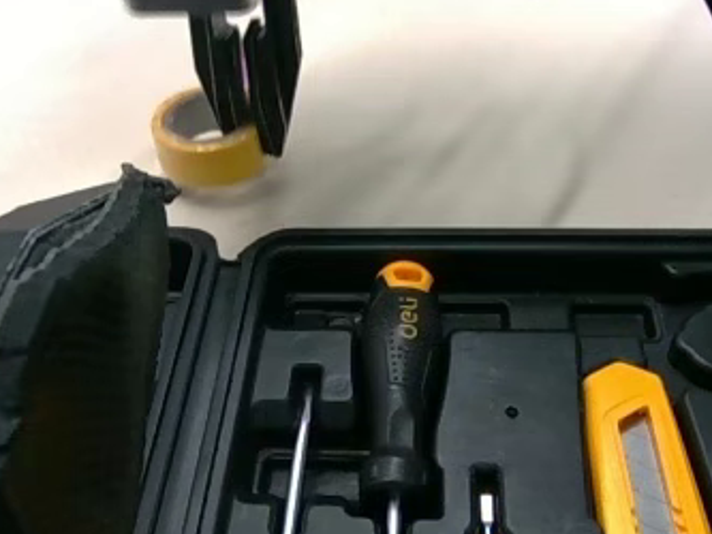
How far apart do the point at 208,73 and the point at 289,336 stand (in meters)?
0.119

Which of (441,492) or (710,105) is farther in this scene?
(710,105)

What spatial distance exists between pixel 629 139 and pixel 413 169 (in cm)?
10.1

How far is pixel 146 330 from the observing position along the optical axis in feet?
0.280

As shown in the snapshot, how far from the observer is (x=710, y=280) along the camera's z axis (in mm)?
279

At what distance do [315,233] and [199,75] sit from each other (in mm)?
89

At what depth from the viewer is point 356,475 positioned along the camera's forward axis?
0.801ft

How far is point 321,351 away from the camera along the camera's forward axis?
268 millimetres

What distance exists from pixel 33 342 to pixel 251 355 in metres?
0.208

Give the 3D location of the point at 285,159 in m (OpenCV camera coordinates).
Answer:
(-0.032, -0.049, 0.387)

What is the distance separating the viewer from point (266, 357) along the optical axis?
0.887 ft

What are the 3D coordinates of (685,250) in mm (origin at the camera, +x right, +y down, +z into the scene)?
(112, -6, 280)

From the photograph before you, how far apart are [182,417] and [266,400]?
0.025 metres

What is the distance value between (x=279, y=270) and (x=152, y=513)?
99mm

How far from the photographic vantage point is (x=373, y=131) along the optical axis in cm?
40.1

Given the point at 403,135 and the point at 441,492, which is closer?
the point at 441,492

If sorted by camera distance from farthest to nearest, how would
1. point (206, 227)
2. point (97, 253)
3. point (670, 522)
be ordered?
point (206, 227) → point (670, 522) → point (97, 253)

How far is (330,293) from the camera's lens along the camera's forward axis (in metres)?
0.300

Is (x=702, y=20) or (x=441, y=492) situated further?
(x=702, y=20)

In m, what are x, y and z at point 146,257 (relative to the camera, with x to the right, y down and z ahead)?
(-0.021, -0.001, 0.087)

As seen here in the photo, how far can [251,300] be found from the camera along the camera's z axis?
0.921 feet

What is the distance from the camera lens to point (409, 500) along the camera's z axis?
234 millimetres

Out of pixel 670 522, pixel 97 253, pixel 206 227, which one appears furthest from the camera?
pixel 206 227
